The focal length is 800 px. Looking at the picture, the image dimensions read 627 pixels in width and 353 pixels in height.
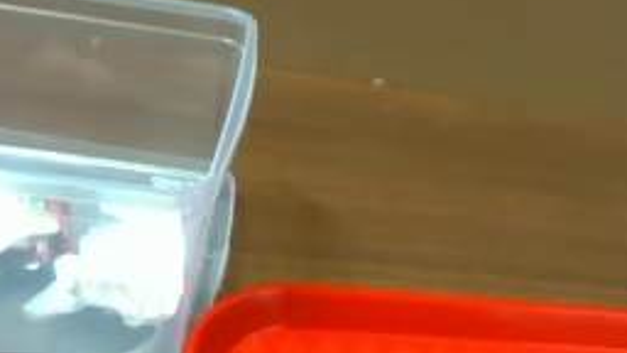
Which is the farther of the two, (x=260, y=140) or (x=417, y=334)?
(x=260, y=140)

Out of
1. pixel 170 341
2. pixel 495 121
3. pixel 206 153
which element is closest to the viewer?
pixel 170 341

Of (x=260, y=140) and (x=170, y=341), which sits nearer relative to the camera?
(x=170, y=341)

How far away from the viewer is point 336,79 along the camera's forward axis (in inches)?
24.06

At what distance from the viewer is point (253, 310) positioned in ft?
1.162

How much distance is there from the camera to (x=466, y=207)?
479 mm

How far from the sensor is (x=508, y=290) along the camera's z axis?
16.26 inches

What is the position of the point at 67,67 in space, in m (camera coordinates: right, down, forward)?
(-0.128, -0.057, 0.426)

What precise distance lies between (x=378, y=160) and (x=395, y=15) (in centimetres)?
13.2

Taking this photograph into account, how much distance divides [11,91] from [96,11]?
0.070 meters

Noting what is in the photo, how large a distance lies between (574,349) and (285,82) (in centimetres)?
30.6

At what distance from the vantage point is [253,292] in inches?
13.99

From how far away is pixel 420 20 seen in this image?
1.929 ft

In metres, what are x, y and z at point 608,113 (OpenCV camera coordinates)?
(0.238, -0.050, 0.624)

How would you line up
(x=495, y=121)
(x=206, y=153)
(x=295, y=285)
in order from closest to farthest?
(x=295, y=285) → (x=206, y=153) → (x=495, y=121)

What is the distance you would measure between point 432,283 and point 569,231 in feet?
0.378

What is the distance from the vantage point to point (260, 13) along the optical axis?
589mm

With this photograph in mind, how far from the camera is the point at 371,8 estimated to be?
0.585 m

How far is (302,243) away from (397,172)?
4.14 inches

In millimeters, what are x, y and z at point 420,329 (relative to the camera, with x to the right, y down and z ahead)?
(50, 71, 367)

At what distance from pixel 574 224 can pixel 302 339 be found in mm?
211

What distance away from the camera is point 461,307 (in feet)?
1.210
